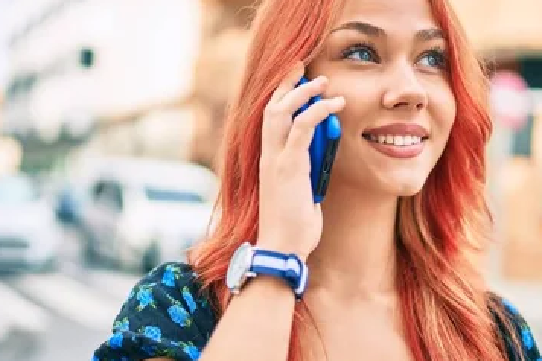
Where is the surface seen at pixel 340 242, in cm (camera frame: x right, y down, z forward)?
(11, 10, 147)

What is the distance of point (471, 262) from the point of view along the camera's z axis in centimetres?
172

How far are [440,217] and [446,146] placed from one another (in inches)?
5.4

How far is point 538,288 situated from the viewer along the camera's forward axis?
1481 cm

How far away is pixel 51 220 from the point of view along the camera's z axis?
48.0 feet

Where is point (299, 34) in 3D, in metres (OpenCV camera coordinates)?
(0.04, -0.21, 1.33)

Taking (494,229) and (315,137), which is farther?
(494,229)

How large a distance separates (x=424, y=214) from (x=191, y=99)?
29221 mm

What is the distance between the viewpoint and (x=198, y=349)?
126 centimetres

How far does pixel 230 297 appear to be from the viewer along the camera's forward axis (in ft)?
4.31

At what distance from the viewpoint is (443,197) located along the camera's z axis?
1651 millimetres

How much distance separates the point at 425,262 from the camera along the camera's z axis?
1592 mm

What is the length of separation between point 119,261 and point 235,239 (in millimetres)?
13975

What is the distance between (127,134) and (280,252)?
39.2 metres

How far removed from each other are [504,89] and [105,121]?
31287 millimetres

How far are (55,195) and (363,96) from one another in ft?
87.4

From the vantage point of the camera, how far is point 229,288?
123 centimetres

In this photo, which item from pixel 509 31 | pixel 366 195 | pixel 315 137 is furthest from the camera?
pixel 509 31

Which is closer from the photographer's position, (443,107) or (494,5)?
(443,107)

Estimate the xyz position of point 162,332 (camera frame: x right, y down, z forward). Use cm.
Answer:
(-15, 21, 126)

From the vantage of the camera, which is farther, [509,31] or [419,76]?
[509,31]

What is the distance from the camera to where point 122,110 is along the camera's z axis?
42170 millimetres

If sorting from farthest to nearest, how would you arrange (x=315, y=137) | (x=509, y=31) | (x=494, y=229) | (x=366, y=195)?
(x=509, y=31)
(x=494, y=229)
(x=366, y=195)
(x=315, y=137)
